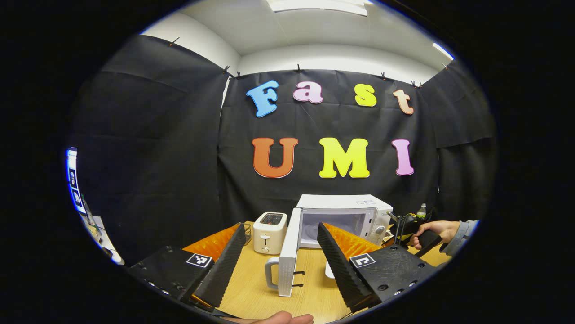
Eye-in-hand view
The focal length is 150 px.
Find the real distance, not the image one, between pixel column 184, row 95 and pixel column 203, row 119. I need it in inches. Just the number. 10.4
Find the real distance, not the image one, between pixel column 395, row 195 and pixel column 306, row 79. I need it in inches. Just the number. 47.5
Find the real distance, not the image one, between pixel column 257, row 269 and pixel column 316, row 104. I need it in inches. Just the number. 44.1
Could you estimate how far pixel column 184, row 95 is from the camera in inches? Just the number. 27.1
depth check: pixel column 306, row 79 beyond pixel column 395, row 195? yep
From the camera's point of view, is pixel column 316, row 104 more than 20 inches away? yep
